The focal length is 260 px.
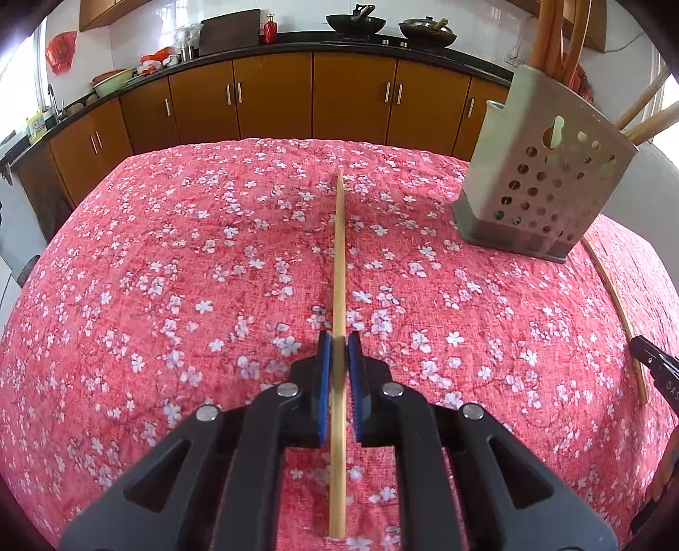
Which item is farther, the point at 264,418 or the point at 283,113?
the point at 283,113

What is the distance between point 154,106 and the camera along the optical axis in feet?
2.963

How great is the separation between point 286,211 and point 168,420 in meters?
0.162

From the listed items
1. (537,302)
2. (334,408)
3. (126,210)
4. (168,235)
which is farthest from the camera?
(126,210)

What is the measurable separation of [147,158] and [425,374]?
410mm

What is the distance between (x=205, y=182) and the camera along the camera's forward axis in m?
0.219

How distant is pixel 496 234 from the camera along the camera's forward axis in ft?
0.576

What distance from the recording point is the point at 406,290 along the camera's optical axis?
0.499 ft

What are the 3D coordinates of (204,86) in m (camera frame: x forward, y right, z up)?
(0.885, -0.647, 0.920)

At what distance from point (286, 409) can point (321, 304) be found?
77mm

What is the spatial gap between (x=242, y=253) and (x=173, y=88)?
54.86 inches

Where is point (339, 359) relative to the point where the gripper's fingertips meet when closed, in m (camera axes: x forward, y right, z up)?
(-0.013, 0.001, -0.004)

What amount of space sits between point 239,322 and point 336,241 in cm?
7.8

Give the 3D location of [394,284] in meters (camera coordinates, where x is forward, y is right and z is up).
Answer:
(0.155, 0.034, -0.005)

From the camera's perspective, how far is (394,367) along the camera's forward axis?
12.2 cm

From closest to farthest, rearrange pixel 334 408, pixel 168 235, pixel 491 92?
pixel 334 408, pixel 168 235, pixel 491 92

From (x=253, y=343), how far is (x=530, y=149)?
7.86 inches

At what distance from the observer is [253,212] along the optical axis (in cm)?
19.1

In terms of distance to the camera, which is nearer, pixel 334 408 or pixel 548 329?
pixel 334 408

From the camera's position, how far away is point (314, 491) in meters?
0.082

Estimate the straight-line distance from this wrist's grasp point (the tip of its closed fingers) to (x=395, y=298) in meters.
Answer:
0.044

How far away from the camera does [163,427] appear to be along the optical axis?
90 millimetres

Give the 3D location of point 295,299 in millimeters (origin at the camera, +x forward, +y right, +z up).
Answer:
(144, -24, -13)

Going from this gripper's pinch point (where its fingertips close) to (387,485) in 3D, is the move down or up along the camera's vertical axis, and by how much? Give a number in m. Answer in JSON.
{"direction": "down", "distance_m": 0.056}

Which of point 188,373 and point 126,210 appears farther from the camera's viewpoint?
point 126,210

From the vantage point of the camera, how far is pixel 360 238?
179mm

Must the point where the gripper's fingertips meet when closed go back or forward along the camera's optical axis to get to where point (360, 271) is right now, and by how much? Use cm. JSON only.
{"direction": "forward", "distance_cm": 3.0}
